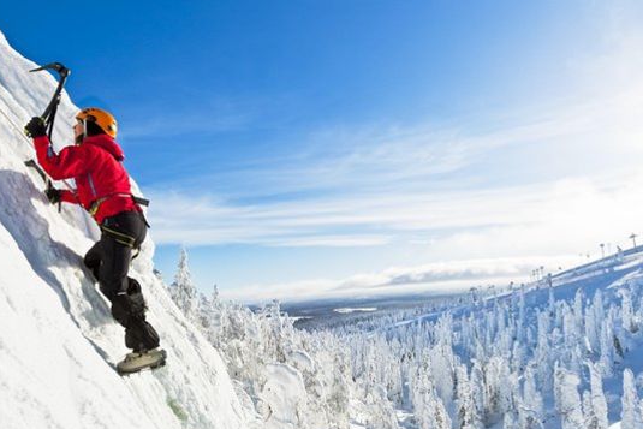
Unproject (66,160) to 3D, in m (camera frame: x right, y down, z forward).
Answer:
(-2.99, -0.63, 5.82)

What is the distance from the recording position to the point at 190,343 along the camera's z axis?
847 cm

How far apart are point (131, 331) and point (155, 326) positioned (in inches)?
66.2

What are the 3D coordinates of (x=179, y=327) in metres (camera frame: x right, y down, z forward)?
(-2.45, 1.95, 8.50)

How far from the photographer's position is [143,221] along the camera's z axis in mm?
6285

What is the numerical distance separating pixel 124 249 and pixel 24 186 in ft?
4.98

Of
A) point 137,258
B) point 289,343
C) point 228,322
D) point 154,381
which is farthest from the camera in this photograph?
point 289,343

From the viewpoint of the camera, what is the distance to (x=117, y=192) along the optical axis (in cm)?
596

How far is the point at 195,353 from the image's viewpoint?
822 centimetres

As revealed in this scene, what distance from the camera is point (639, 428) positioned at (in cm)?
6319

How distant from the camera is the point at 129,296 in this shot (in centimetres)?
584

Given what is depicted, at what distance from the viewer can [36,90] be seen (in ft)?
28.8

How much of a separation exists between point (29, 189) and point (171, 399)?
10.6 ft

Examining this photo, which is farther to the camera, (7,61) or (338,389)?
(338,389)

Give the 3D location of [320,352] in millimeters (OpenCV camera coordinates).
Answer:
(-267, 21817, 78348)

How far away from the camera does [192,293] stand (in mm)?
48061

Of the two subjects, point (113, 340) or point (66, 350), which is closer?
point (66, 350)

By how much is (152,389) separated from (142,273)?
286cm

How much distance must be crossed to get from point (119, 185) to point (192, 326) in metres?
4.25

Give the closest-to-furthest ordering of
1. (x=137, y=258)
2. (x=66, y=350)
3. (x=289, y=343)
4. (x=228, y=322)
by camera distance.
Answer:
1. (x=66, y=350)
2. (x=137, y=258)
3. (x=228, y=322)
4. (x=289, y=343)

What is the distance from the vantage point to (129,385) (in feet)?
17.9

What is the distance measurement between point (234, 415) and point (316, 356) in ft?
223

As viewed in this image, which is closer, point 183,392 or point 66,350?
point 66,350
